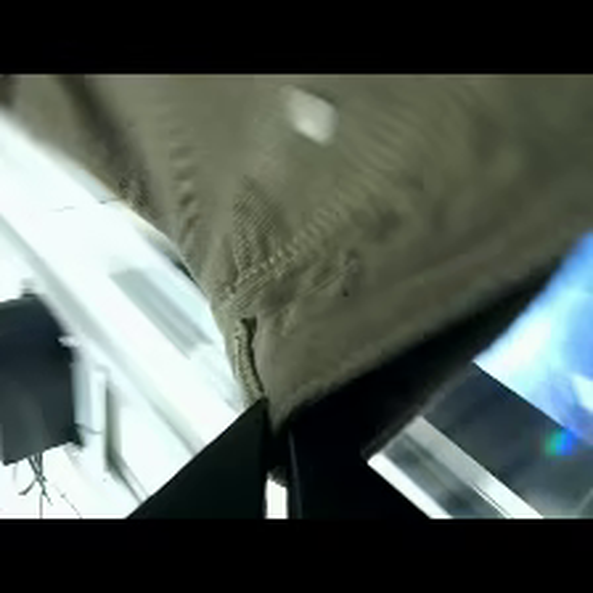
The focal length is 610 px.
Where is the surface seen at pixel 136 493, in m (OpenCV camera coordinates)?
(-0.105, 0.142, 0.524)

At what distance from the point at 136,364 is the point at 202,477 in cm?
33.2

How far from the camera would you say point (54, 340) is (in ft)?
1.663

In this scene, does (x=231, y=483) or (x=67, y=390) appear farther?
(x=67, y=390)

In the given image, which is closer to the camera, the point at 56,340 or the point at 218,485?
the point at 218,485

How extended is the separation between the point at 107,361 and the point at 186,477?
37.3 centimetres

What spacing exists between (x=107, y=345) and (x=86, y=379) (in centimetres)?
5.2

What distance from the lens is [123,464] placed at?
1.729ft

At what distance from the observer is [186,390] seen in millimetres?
406

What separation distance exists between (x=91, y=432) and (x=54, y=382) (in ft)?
0.190

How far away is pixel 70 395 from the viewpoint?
0.535 metres

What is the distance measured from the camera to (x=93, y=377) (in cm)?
49.6

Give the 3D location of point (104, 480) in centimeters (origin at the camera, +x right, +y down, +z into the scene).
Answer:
(-14.4, 14.2, 57.0)

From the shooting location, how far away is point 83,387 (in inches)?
20.38

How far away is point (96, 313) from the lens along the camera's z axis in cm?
47.0

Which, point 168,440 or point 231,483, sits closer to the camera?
point 231,483

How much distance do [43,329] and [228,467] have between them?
416 millimetres

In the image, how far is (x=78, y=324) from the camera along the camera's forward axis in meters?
0.501

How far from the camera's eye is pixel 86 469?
1.956 ft

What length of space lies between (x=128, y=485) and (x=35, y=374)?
0.411 ft

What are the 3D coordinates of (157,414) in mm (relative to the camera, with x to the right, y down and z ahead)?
(-74, 63, 448)
